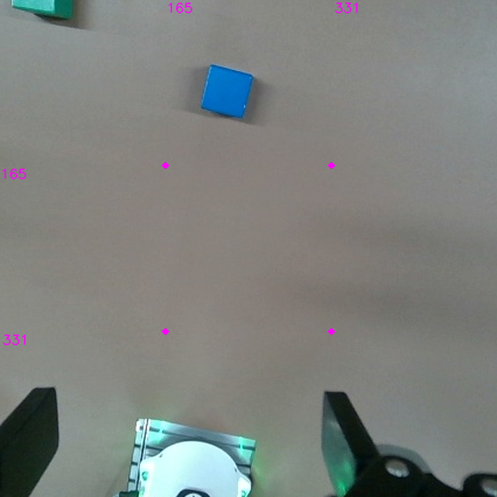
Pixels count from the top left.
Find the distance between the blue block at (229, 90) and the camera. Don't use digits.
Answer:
Fifty-one centimetres
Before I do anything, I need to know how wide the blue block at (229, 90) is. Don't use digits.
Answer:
Five centimetres
